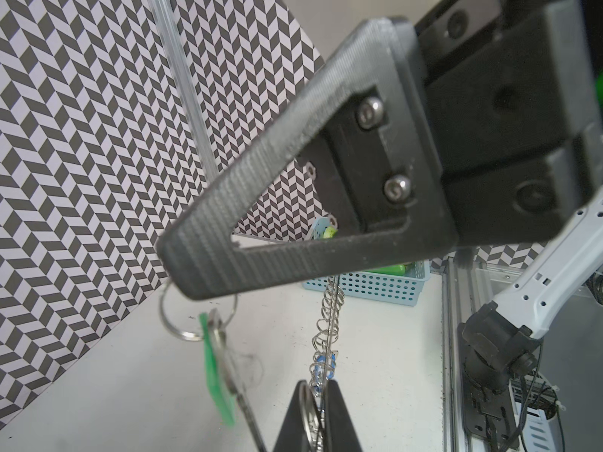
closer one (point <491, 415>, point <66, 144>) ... point <491, 415>
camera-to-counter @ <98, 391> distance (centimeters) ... 44.7
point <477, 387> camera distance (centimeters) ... 37.8
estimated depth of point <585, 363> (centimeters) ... 41.4
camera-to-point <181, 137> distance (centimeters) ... 66.5
